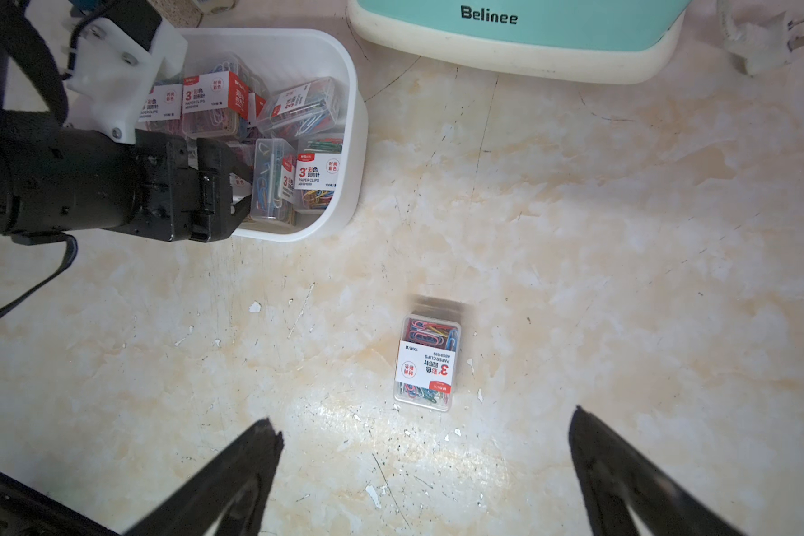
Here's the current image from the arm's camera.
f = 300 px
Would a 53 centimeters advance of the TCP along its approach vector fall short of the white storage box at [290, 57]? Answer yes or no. No.
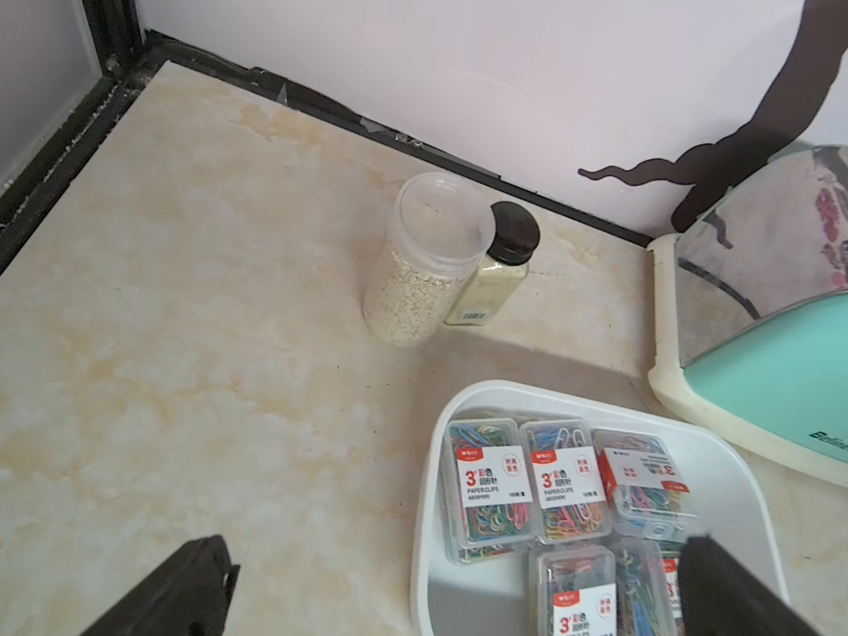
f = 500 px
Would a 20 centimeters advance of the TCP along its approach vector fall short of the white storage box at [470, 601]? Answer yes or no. No.
